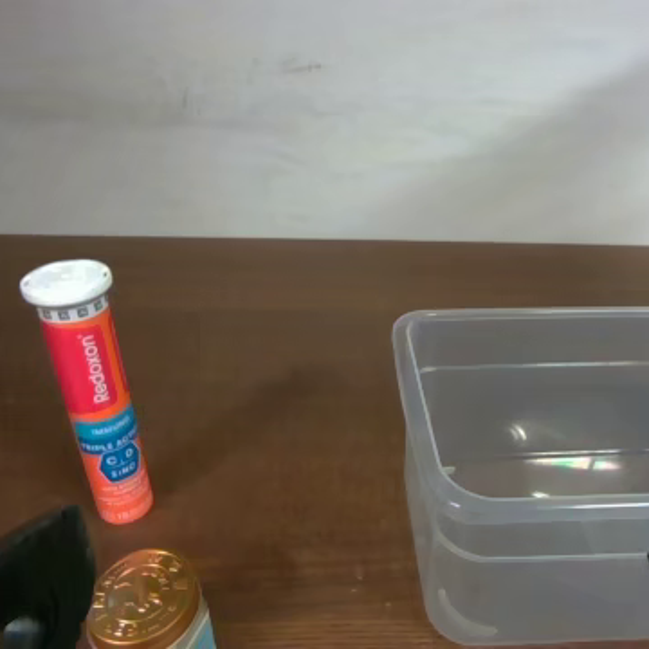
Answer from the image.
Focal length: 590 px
### In the end effector frame, what up/down move lines me up with the gold-capped jar in millimetres? Leave out the unit. Count up as positive.
-109

### Would lining up on the gold-capped jar mean heading right? (yes/no)
No.

### What is the lateral distance, with direction, from the gripper tips to the container at (x=63, y=287) in millimetres? Leave out the unit. Positive means right.
-128

### What is the remaining forward travel for the fingers to reach the container at (x=63, y=287) in millimetres? Leave out the unit.
148

